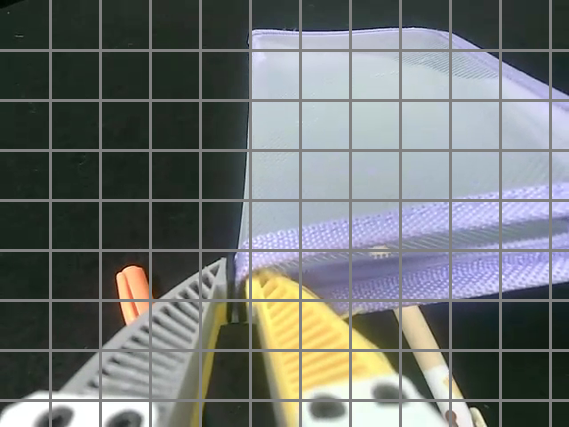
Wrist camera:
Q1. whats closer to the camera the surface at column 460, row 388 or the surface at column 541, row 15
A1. the surface at column 460, row 388

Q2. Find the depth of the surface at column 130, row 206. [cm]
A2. about 26.8 cm

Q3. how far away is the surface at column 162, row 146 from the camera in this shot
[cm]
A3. about 29.6 cm

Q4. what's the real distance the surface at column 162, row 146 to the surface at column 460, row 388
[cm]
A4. about 24.0 cm

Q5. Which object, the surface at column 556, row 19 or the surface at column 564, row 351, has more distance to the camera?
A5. the surface at column 556, row 19

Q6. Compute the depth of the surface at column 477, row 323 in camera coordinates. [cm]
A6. about 19.7 cm

